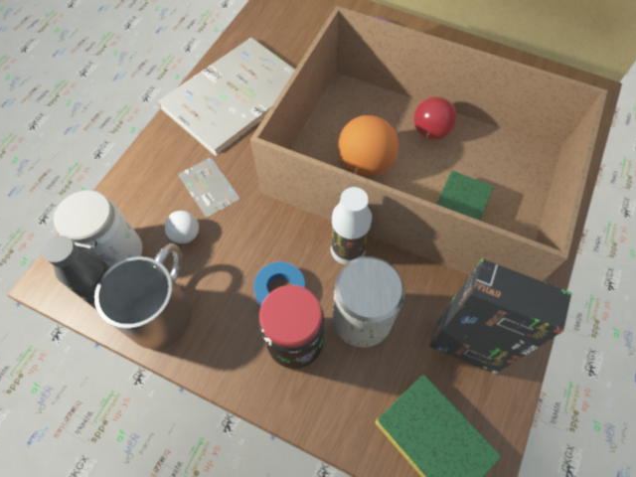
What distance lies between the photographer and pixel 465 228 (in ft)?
1.795

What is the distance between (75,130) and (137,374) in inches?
38.21

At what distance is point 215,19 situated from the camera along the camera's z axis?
82.98 inches

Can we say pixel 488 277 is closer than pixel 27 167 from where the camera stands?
Yes

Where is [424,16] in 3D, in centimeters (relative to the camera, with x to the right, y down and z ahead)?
(20.3, -42.0, 91.8)

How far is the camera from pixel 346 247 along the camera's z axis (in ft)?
1.959

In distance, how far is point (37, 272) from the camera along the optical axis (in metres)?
0.639

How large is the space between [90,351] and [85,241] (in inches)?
41.72

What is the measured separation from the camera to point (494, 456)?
512 mm

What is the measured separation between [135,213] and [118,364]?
93.3cm

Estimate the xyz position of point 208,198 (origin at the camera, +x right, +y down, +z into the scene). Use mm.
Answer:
(-153, -57, 688)

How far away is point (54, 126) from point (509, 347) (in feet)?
6.147

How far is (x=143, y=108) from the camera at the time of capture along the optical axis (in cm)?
188.5

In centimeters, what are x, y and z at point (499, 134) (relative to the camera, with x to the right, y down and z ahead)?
(27.6, -15.8, 73.5)

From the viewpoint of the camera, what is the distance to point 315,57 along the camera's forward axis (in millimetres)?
672

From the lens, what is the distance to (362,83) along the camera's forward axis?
2.561 feet

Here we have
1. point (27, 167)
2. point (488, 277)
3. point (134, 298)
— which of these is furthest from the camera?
point (27, 167)

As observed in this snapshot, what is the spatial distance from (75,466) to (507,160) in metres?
1.333

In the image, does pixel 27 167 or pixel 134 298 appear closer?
pixel 134 298

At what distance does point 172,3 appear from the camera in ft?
7.062

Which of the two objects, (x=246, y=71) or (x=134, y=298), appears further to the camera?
(x=246, y=71)

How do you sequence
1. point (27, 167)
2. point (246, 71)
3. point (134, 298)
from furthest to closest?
point (27, 167) → point (246, 71) → point (134, 298)

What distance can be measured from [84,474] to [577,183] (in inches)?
54.44
